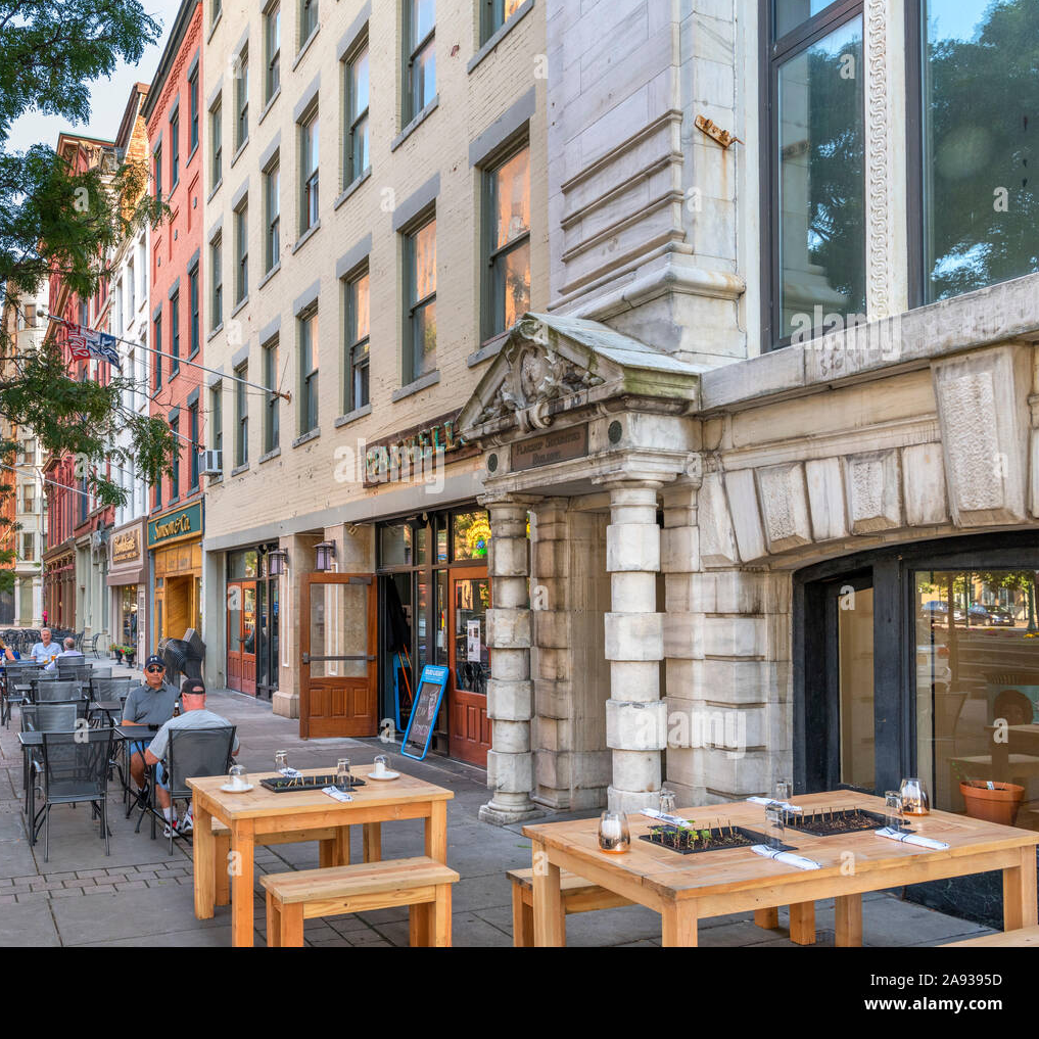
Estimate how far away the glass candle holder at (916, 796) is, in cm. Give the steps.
Edges: (910, 776), (916, 816)
Physical span: about 21.7 cm
Apparent span = sqrt((916 - 910)^2 + (816 - 776)^2) = 40 px
Focal length: about 1020 px
Depth = focal length * physical span / apparent span = 1020 * 21.7 / 40 = 553.4 cm
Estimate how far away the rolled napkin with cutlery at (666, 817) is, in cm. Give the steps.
Edges: (640, 810), (692, 826)
Physical span: about 28.6 cm
Apparent span = sqrt((692 - 640)^2 + (826 - 810)^2) = 54 px
Depth = focal length * physical span / apparent span = 1020 * 28.6 / 54 = 540.2 cm
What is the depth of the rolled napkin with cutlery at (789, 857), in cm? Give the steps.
Edges: (753, 845), (820, 869)
Physical span: about 32.4 cm
Apparent span = sqrt((820 - 753)^2 + (869 - 845)^2) = 71 px
Depth = focal length * physical span / apparent span = 1020 * 32.4 / 71 = 465.5 cm
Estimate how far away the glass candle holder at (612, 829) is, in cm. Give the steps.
Edges: (614, 811), (614, 853)
Physical span: about 19.6 cm
Apparent span = 853 - 811 = 42 px
Depth = focal length * physical span / apparent span = 1020 * 19.6 / 42 = 476.0 cm
